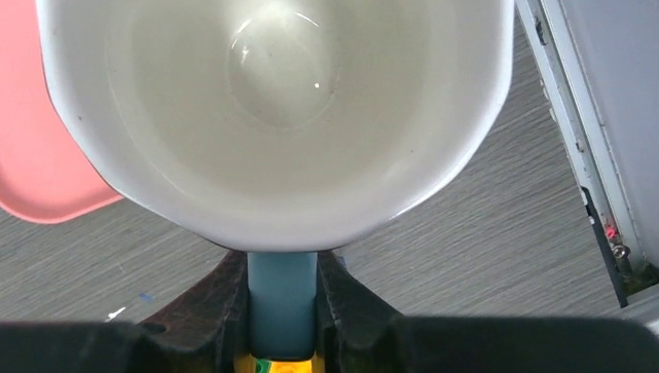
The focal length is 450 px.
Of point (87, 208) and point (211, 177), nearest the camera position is point (211, 177).
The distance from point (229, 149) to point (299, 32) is 3.8 cm.
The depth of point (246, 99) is 11.1 cm.
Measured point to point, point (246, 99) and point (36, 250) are 20.8 cm apart.
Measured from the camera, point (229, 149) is 9.2 cm away.
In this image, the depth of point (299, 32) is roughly 11.0 cm.
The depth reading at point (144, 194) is 7.8 cm.
